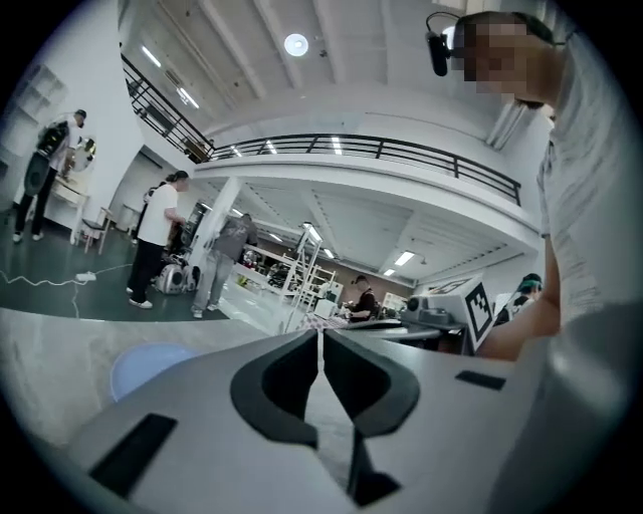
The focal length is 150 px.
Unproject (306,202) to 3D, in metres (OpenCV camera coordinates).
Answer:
(-0.272, -1.089, 3.059)

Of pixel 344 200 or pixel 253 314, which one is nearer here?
pixel 253 314

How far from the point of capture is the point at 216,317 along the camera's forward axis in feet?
5.98

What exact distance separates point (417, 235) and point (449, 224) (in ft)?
2.54

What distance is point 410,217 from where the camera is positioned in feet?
7.42

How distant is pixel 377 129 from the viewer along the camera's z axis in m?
2.38

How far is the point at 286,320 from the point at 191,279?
1742mm

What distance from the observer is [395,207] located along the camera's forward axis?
2.30 meters

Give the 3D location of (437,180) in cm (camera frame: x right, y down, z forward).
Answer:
(145.6, -92.0, 148.7)

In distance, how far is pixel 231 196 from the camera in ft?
8.93

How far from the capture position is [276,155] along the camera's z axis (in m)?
2.32

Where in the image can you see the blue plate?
(147, 362)

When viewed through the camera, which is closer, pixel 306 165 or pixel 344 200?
pixel 306 165

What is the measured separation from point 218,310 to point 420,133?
15.628 feet

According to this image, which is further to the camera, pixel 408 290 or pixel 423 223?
pixel 408 290

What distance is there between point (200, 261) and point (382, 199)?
127.89 inches

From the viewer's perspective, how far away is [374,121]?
8.008 ft

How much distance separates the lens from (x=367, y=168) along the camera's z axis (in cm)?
179.5
